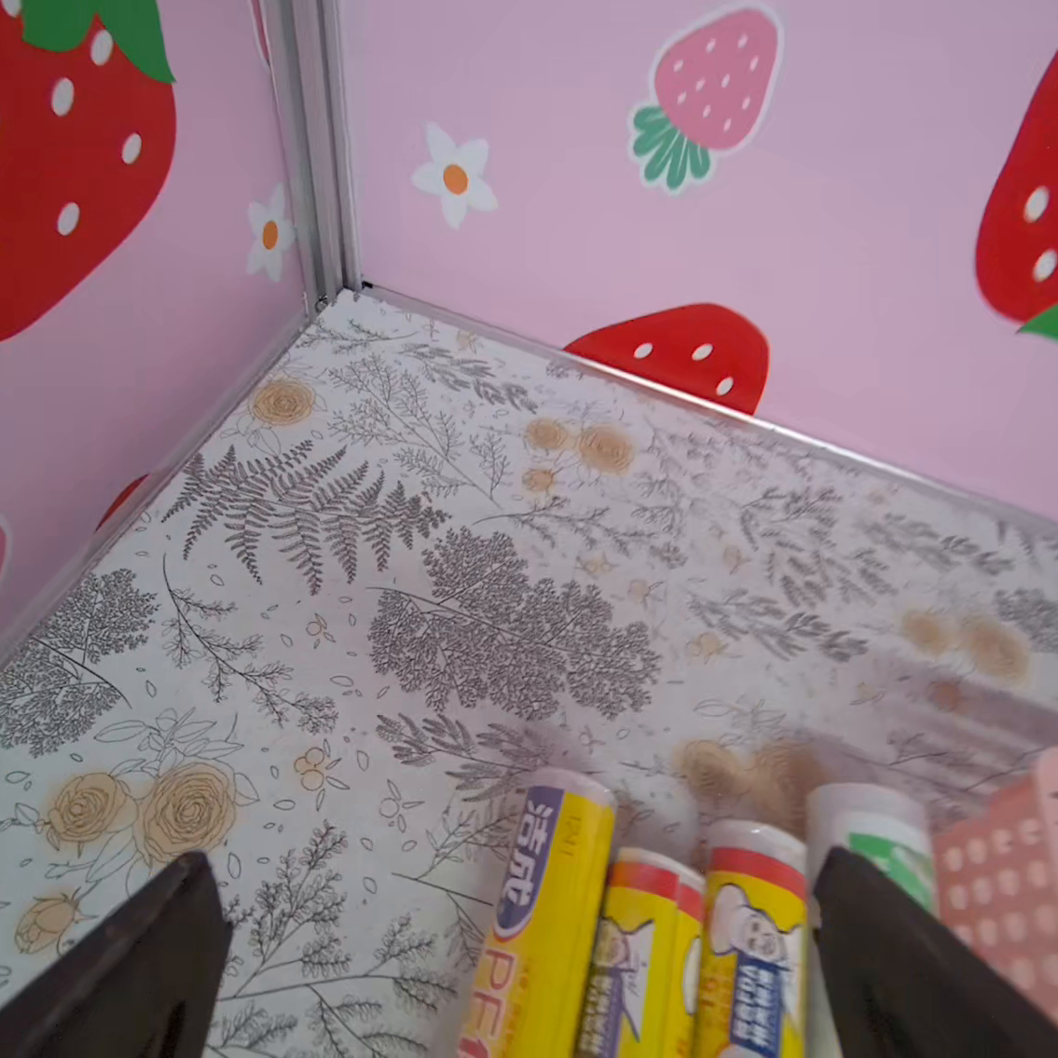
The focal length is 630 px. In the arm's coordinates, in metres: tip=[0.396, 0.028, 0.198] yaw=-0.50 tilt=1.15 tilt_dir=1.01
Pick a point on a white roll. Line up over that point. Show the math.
White roll: pixel (866, 821)
Spot straight below the gripper: (473, 978)
Offset right in the image ≈ 0.154 m
Offset up in the image ≈ 0.048 m
Image right, in the arm's axes = (cos(yaw), sin(yaw)) = (cos(-0.50), sin(-0.50)) = (0.878, -0.479)
Image up, in the arm's axes = (-sin(yaw), cos(yaw)) = (0.479, 0.878)
Move = offset right × image right + offset up × image up = 0.154 × (0.878, -0.479) + 0.048 × (0.479, 0.878) = (0.158, -0.032) m
New position = tip + move = (0.396, 0.028) + (0.158, -0.032) = (0.554, -0.004) m
Length of the move = √(0.158² + (-0.032)²) = 0.161 m
Lined up before moving (within 0.02 m)? 0.161 ≥ 0.02, so no
